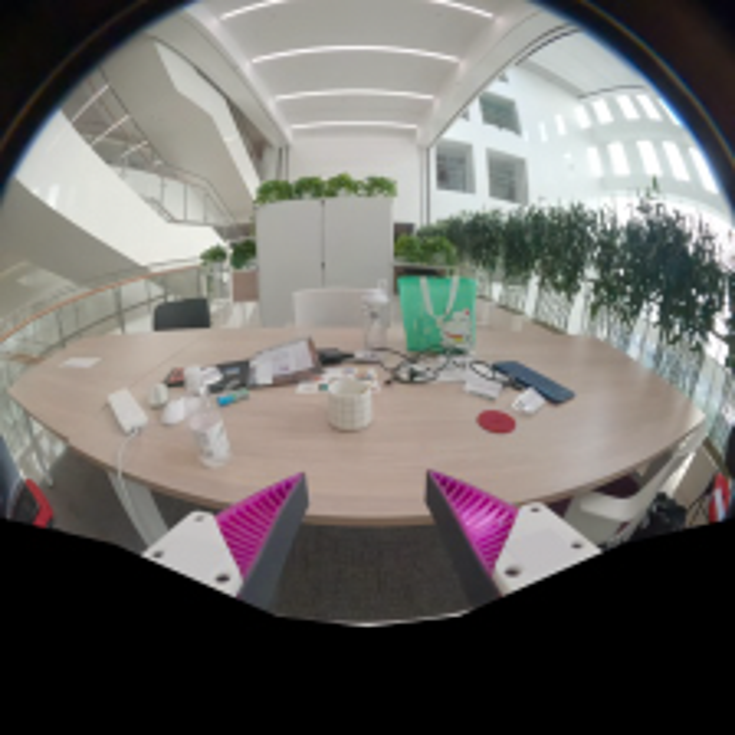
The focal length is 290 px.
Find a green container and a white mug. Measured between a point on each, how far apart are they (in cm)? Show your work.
Green container: at (438, 316), depth ≈ 90.1 cm
White mug: at (349, 398), depth ≈ 52.5 cm
Difference across the image ≈ 33.9 cm
Depth difference = 90.1 − 52.5 = 37.6 cm
Distance = √(difference across the image² + depth difference²) = √(33.9² + 37.6²) = 50.6 cm
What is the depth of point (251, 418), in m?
0.580
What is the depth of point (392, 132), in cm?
568.6
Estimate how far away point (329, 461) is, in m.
0.467
